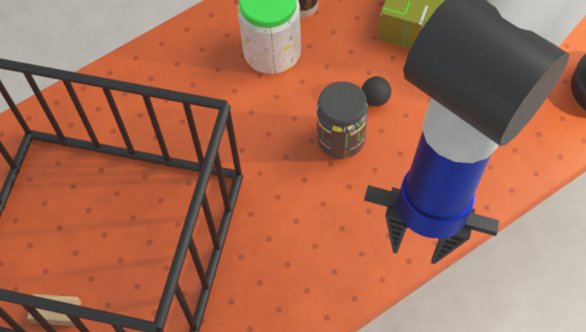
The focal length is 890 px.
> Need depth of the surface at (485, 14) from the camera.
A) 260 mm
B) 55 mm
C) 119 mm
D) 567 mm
D
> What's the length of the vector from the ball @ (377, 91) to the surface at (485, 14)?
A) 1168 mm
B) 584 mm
B
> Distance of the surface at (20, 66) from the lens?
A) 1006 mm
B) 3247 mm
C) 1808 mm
A
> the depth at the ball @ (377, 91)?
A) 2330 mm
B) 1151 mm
B
